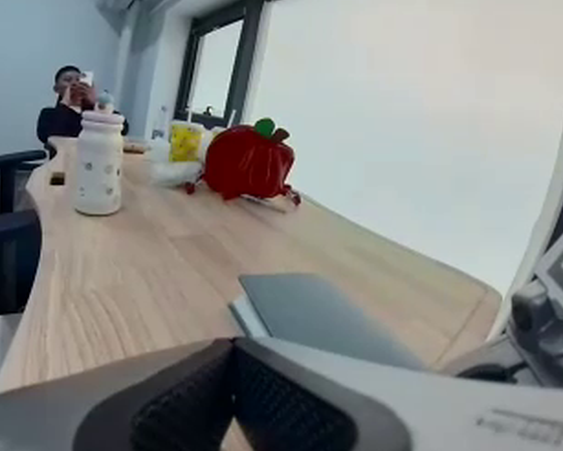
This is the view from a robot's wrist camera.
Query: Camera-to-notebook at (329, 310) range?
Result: 0.309 metres
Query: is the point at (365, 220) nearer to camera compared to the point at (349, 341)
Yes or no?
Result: No
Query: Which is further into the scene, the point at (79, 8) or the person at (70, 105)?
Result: The point at (79, 8)
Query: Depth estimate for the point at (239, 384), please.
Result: 0.103 metres
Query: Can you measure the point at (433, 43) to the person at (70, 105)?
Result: 1.784 metres
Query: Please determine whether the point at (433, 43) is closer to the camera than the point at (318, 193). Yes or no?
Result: Yes
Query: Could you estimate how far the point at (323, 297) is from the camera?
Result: 0.336 metres
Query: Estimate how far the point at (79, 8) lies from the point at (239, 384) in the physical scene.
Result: 3.642 metres
